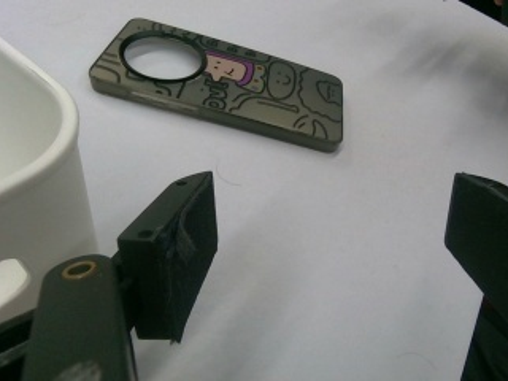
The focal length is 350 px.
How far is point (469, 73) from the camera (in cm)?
36.9
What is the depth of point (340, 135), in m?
0.236
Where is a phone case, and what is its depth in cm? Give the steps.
Position in the image: (253, 91)
Edge pixels: (105, 51), (341, 113)
Apparent span = √((341 - 105)² + (113 - 51)²) = 244 px
True span ≈ 16.3 cm
Distance from the camera = focal length × true span / apparent span = 350 × 16.3 / 244 = 23.4 cm
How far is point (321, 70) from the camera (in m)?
0.298
